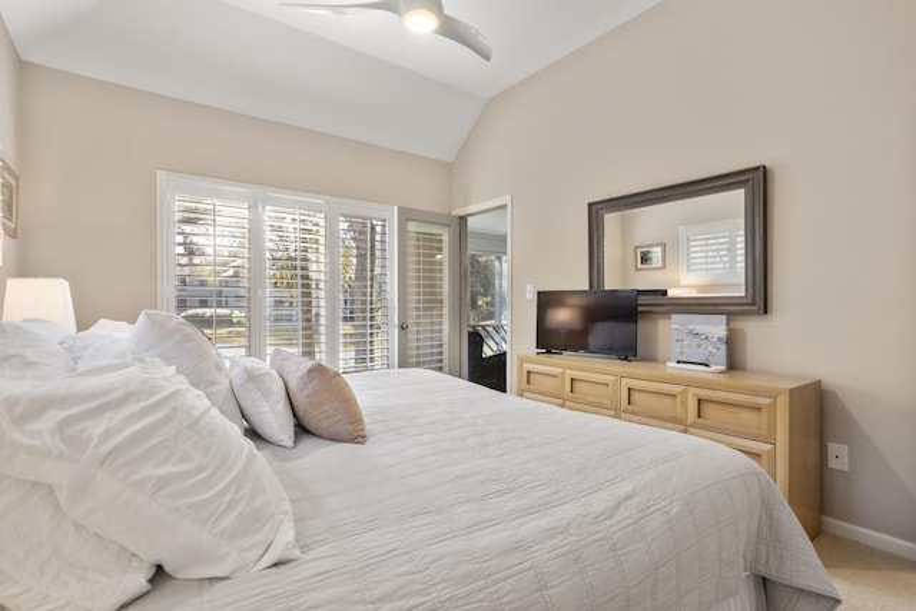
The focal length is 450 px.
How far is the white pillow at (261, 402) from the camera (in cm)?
151.3
